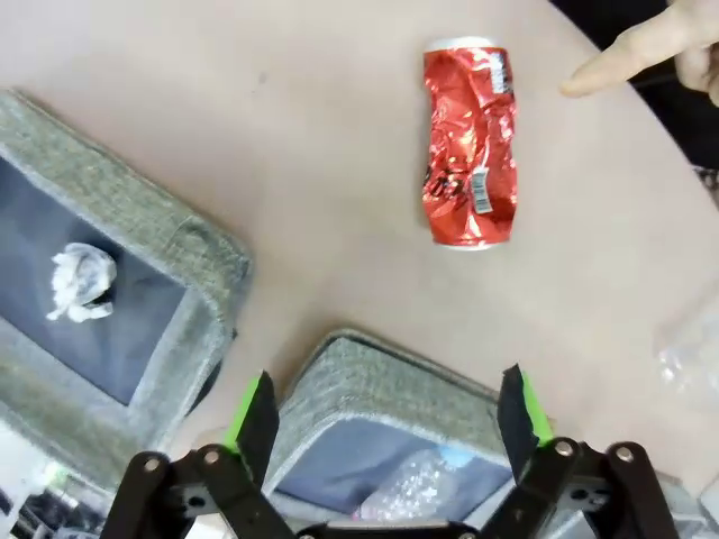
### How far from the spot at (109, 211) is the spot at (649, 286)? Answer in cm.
About 42.3 centimeters.

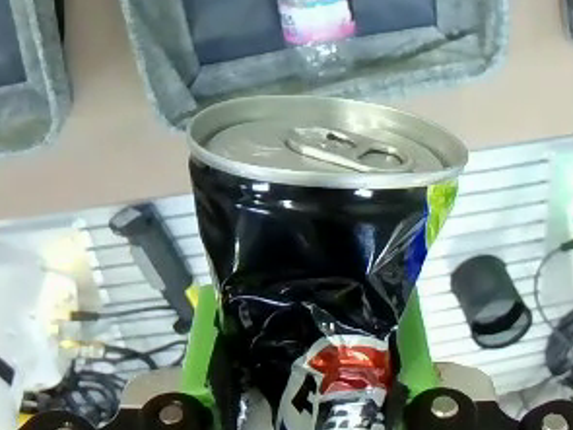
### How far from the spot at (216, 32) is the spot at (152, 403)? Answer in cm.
About 49.3 centimeters.

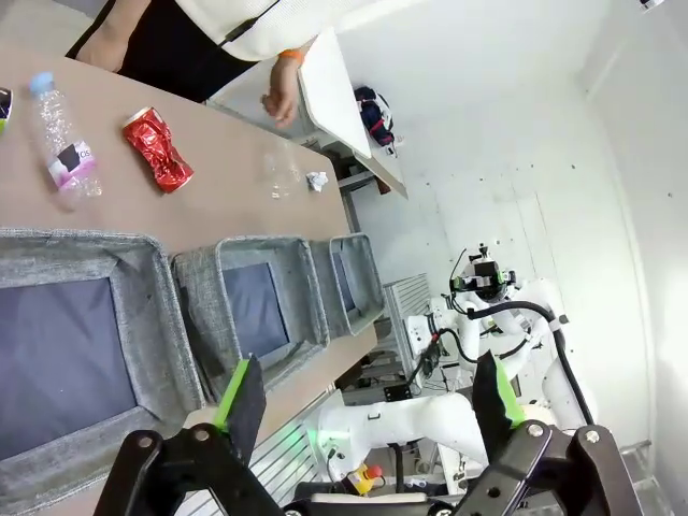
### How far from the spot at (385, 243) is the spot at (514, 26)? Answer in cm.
About 237.0 centimeters.

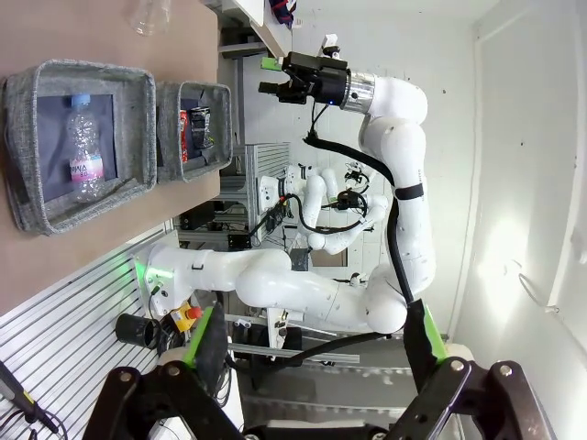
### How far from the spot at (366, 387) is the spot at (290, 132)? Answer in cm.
About 294.9 centimeters.

